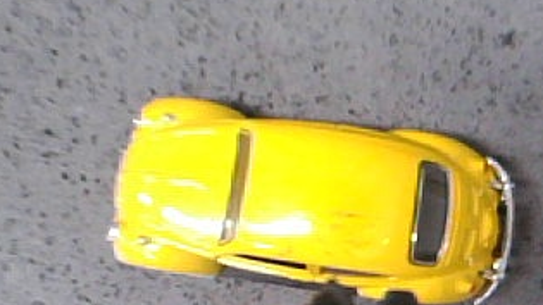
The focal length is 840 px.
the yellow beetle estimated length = 10.9 cm
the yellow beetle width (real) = 4.2 cm
